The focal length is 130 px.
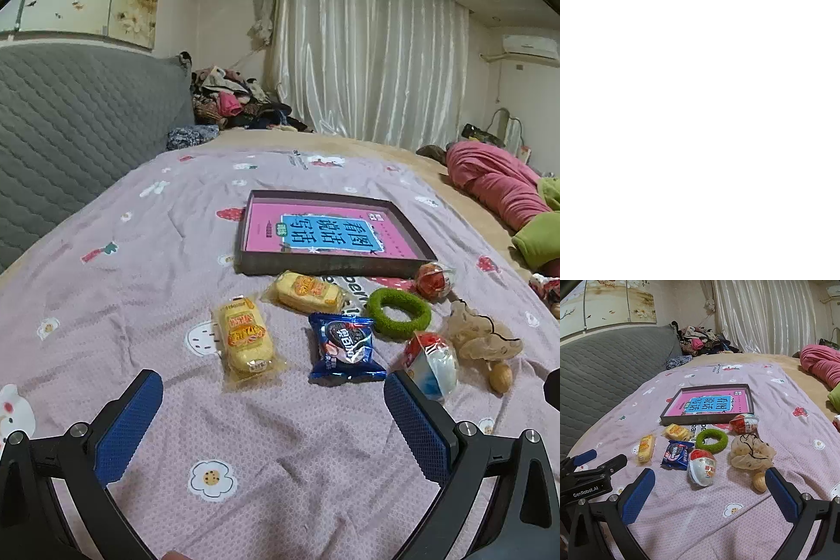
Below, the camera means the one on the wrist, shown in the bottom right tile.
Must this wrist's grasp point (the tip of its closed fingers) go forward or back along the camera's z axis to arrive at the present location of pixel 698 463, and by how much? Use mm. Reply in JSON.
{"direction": "forward", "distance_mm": 92}

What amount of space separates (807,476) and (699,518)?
0.701 ft

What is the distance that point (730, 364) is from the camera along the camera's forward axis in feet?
3.138

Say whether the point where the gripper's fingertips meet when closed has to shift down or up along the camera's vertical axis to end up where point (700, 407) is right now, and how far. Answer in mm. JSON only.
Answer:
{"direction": "up", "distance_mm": 94}

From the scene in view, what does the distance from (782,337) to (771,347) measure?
367 mm

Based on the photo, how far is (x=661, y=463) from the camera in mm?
292

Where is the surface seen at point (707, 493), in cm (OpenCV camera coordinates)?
(1.1, 12.8, 20.7)

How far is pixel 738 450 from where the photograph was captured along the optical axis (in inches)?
9.20

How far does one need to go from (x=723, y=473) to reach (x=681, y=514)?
114 mm

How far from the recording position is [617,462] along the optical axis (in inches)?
5.85

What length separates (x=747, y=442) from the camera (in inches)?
9.91

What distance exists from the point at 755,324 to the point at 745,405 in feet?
8.180

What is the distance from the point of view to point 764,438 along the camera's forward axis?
0.958 feet

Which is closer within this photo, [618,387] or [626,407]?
[626,407]

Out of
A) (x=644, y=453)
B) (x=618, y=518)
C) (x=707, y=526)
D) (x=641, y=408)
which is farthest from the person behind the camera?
(x=641, y=408)

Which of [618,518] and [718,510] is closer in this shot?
[618,518]

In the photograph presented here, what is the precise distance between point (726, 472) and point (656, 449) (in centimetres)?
20.0

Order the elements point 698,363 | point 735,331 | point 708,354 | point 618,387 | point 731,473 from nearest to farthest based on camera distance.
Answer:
point 731,473 < point 618,387 < point 698,363 < point 708,354 < point 735,331

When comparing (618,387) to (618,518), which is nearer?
(618,518)

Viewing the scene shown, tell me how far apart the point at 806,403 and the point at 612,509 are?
1.912 ft

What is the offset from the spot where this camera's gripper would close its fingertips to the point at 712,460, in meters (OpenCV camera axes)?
(0.011, 0.025, 0.103)

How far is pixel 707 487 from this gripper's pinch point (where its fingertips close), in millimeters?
117

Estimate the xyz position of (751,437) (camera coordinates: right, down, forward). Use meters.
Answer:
(0.111, 0.037, 0.268)

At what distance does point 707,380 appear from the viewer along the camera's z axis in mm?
696

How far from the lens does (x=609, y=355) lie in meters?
0.694

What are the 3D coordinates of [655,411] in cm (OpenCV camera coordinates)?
(-18.9, -3.8, 53.5)

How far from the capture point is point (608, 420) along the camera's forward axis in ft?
1.754
